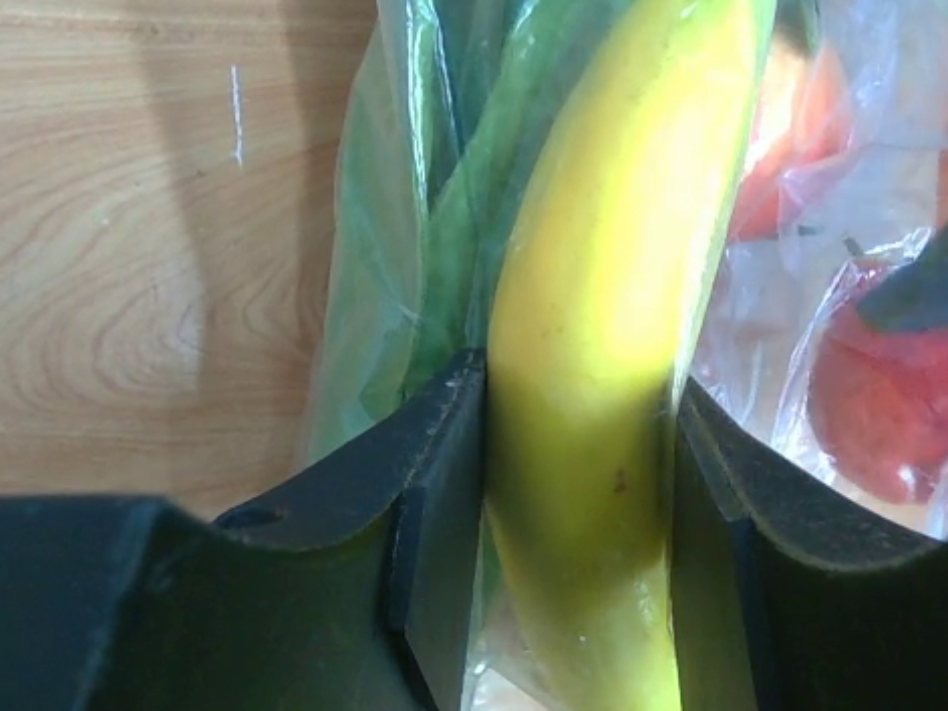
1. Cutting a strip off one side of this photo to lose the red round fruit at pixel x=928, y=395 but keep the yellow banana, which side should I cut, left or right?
Right.
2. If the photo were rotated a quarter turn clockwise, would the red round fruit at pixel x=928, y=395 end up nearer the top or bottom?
Bottom.
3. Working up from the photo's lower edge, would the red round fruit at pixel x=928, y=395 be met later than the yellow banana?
No.
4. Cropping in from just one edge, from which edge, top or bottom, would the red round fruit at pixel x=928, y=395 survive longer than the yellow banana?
Top.
